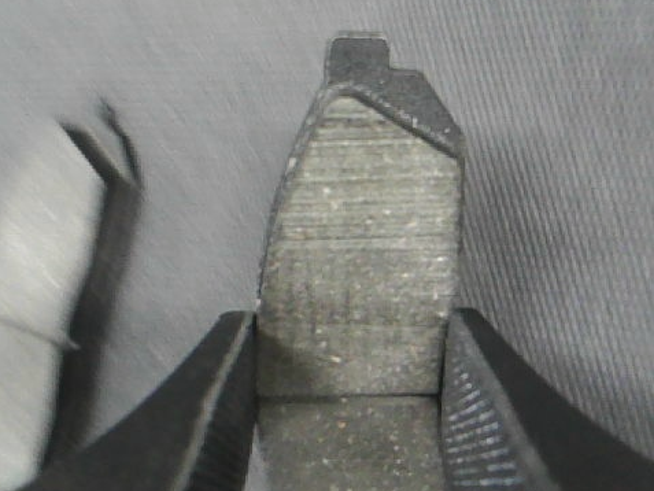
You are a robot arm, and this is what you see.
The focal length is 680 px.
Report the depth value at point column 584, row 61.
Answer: roughly 13.6 cm
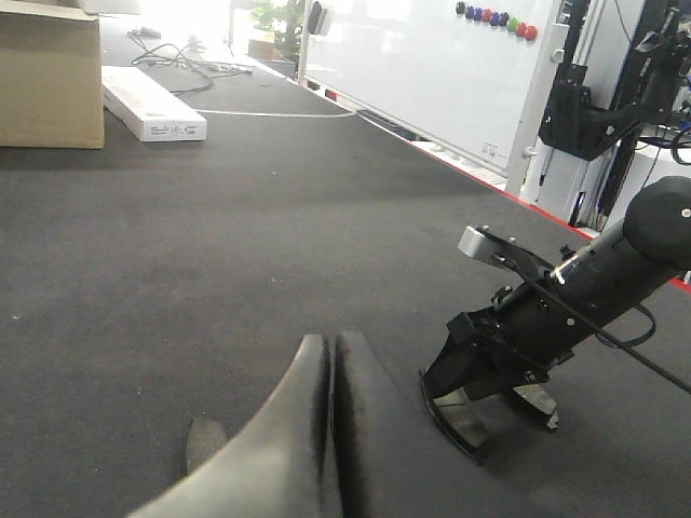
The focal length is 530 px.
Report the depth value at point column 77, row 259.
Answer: roughly 64.7 cm
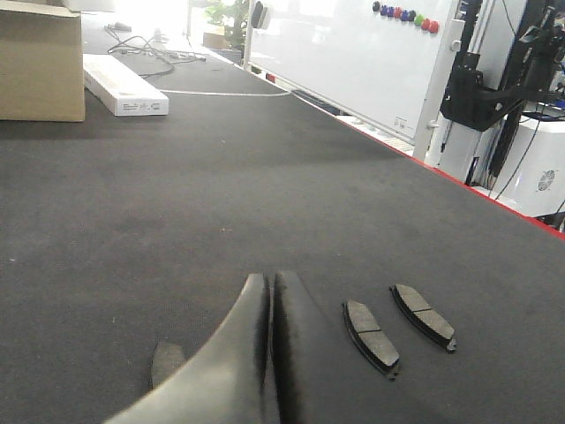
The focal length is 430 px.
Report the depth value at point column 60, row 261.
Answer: roughly 54.6 cm
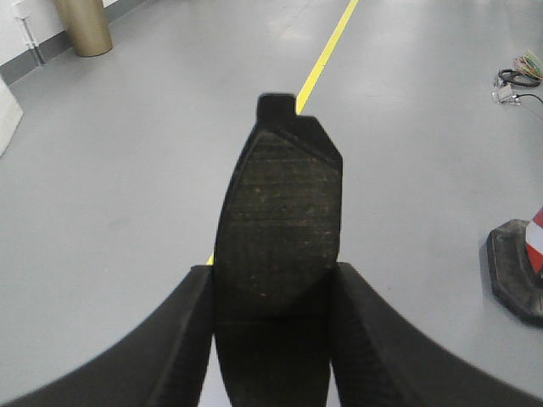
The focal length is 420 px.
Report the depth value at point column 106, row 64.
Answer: roughly 263.8 cm
